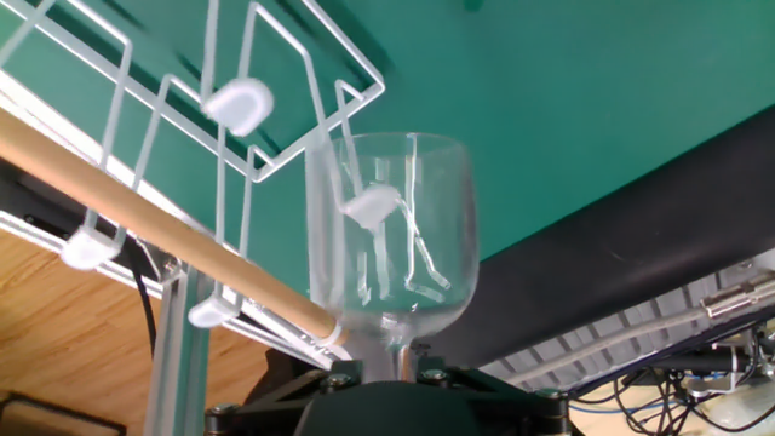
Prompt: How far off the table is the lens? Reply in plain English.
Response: The camera is at 35.1 centimetres.

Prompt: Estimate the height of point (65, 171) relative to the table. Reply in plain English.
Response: Its height is 19.0 centimetres.

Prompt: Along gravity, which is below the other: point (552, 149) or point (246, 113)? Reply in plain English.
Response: Point (552, 149) is lower.

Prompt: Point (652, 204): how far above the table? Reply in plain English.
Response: It's 1.6 centimetres up.

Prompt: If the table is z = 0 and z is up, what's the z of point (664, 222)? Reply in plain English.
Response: Its height is 2.5 centimetres.

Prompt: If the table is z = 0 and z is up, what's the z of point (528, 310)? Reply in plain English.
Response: It's 3.2 centimetres up.

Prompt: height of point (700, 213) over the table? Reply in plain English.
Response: It's 2.8 centimetres up.

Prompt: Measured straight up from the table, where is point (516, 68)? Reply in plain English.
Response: Its height is 0.0 centimetres.

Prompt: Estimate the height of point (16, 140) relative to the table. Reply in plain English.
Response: It's 18.8 centimetres up.

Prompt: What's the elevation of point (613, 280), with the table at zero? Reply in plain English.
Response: It's 3.7 centimetres up.

